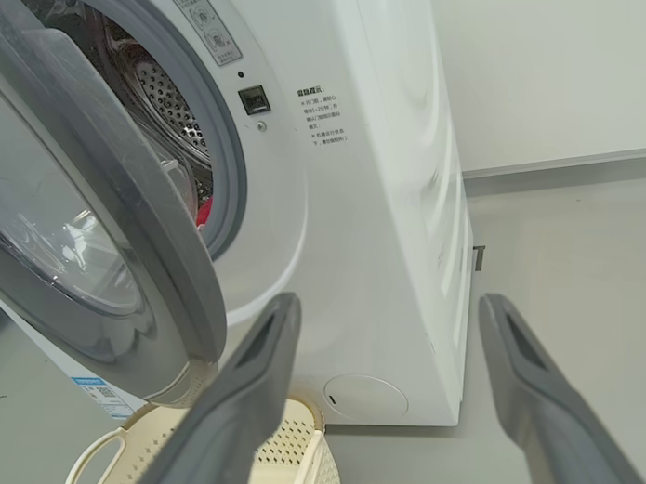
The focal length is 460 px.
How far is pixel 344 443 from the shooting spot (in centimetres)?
64.9

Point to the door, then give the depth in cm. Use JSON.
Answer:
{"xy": [166, 238], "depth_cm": 27.8}

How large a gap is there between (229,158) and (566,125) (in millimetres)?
771

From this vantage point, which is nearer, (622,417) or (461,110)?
(622,417)

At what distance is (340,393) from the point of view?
0.598m

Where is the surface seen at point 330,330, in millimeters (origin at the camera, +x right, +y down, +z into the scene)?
(8, 101, 530)

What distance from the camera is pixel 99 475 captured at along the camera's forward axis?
0.585 m

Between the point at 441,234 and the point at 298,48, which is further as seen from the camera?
the point at 441,234

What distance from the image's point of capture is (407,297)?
471 mm

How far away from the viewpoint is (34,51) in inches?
9.23

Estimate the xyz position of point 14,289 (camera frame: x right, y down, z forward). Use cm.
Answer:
(-36.8, 5.8, 58.3)

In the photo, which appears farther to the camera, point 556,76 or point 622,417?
point 556,76

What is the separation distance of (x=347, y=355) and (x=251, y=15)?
1.190 feet

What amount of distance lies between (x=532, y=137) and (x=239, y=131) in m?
0.743

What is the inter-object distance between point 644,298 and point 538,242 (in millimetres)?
247

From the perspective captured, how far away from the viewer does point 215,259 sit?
1.752ft

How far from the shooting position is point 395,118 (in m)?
0.437

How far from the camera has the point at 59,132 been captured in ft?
0.795
